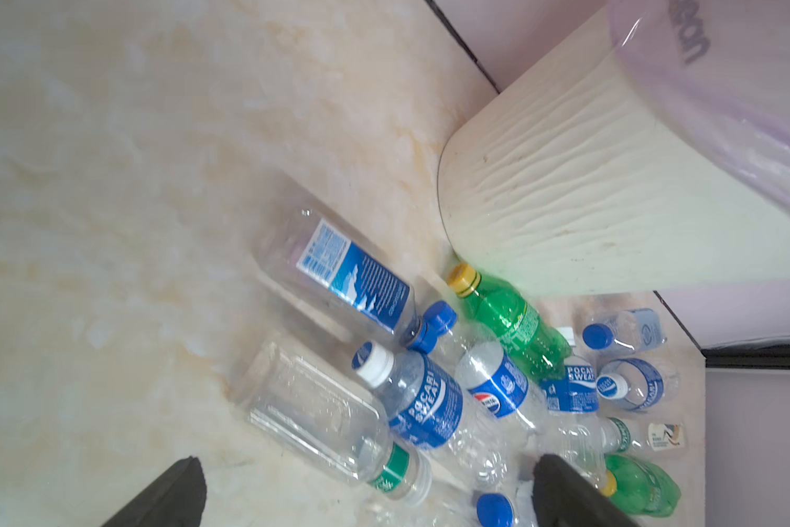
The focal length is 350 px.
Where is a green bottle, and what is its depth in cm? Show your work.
Pixel: (536, 347)
Edges: (456, 267), (563, 374)
Span in the image = √((563 − 456)² + (374 − 267)²) = 151 px
Real span ≈ 16.8 cm
Distance = focal length × real span / span in the image = 350 × 16.8 / 151 = 38.9 cm
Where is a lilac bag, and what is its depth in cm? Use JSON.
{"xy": [742, 53], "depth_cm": 18.2}
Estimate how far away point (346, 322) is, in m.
0.320
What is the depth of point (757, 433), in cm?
68.2
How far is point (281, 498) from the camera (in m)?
0.264
